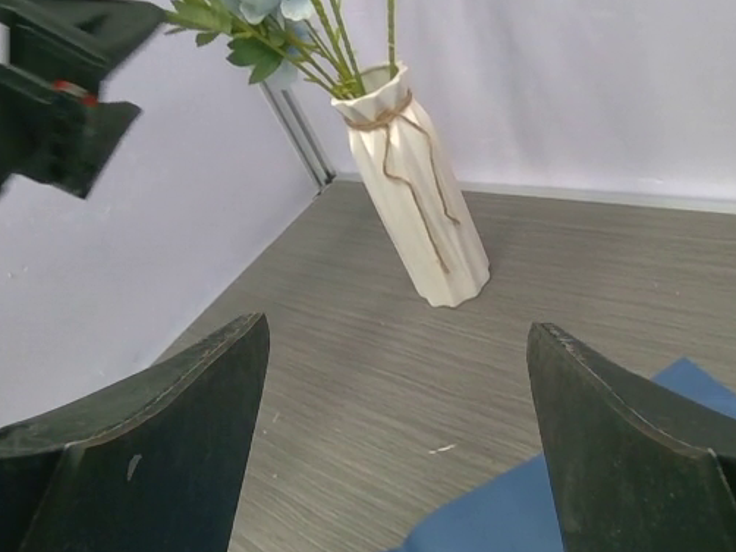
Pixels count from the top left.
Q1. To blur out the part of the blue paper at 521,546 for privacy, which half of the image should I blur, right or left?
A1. right

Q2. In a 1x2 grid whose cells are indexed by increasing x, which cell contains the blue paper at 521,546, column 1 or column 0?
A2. column 1

